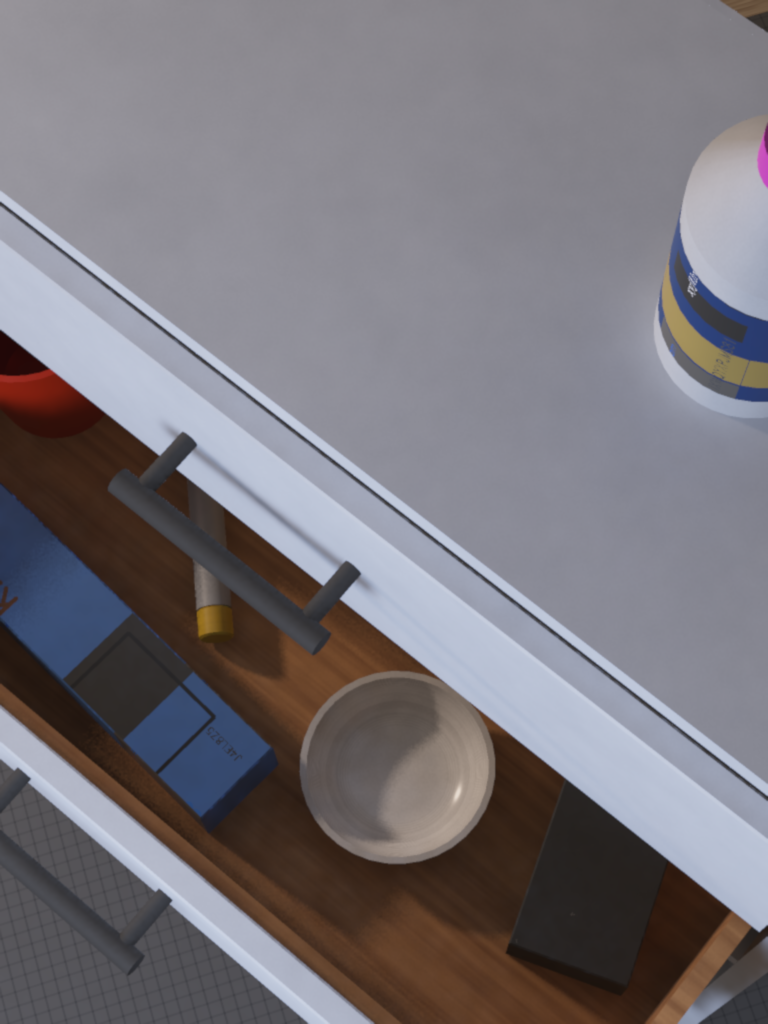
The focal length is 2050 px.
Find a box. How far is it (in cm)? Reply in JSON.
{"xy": [588, 896], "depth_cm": 88.5}
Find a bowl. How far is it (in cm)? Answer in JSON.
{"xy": [397, 767], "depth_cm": 93.7}
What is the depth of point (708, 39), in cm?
75.1
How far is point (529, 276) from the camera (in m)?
0.721
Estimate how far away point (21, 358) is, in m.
1.007
